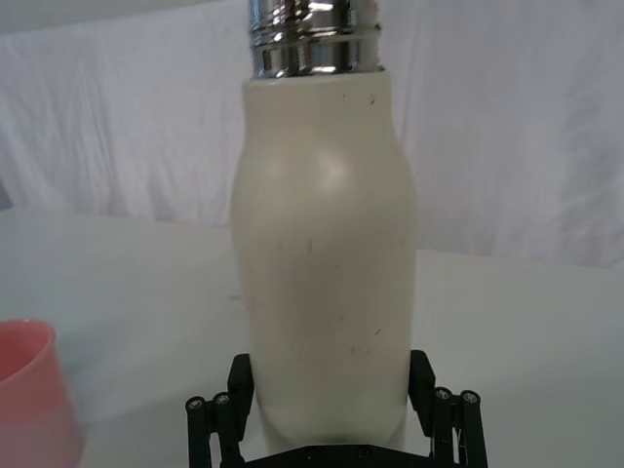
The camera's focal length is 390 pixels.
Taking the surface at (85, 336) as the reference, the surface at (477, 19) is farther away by 7.1 centimetres.
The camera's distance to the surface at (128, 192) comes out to 71.6 centimetres.
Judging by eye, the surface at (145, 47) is 58.9 centimetres from the camera.
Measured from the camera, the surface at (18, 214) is 73.6 centimetres away.
